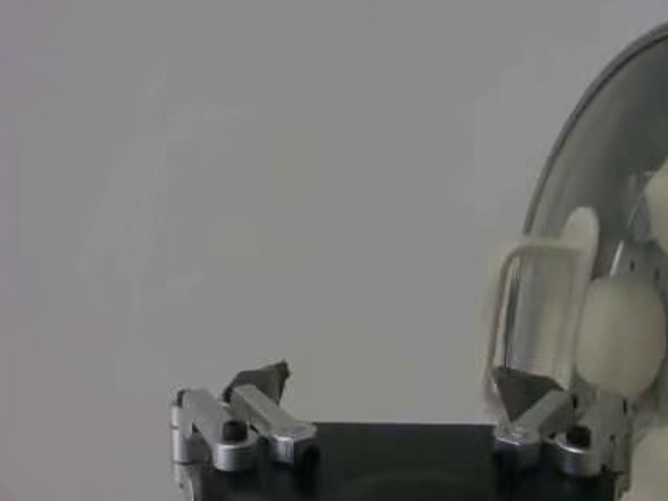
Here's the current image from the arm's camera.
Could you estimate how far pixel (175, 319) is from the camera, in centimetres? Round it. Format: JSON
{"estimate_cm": 52}
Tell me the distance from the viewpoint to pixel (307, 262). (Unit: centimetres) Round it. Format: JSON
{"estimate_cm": 52}
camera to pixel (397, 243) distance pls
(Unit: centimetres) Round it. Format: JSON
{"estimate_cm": 52}
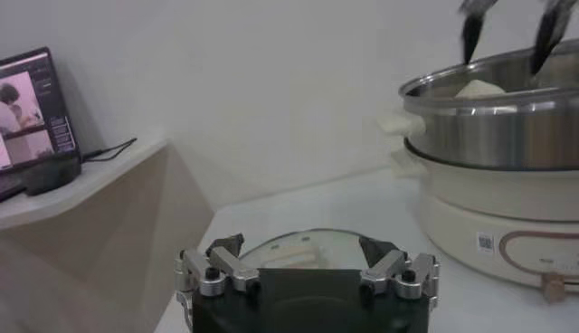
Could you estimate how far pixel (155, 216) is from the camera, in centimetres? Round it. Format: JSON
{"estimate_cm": 78}
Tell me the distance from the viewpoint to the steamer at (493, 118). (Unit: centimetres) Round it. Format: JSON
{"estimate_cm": 26}
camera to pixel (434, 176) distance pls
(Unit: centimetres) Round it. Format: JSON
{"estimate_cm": 35}
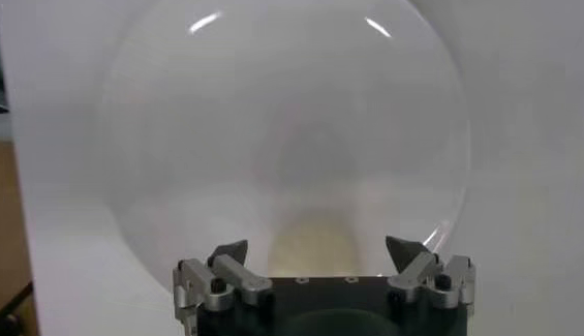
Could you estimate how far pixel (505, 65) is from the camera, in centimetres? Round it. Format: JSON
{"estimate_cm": 31}
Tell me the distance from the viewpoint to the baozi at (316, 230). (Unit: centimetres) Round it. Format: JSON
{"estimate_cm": 31}
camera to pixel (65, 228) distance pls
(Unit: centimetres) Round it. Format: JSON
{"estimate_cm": 30}
